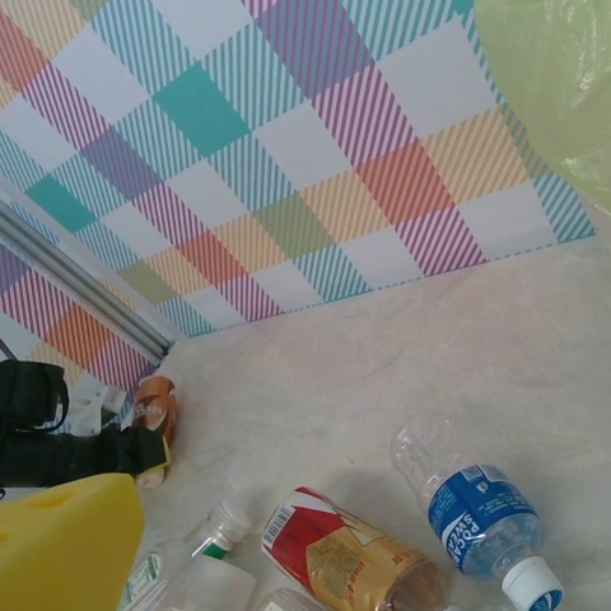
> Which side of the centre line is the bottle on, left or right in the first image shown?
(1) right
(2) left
(1) right
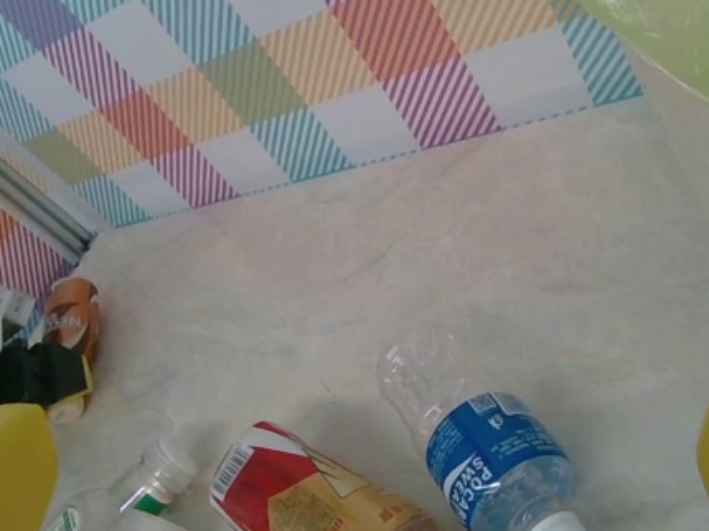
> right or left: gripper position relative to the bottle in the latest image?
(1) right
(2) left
(2) left
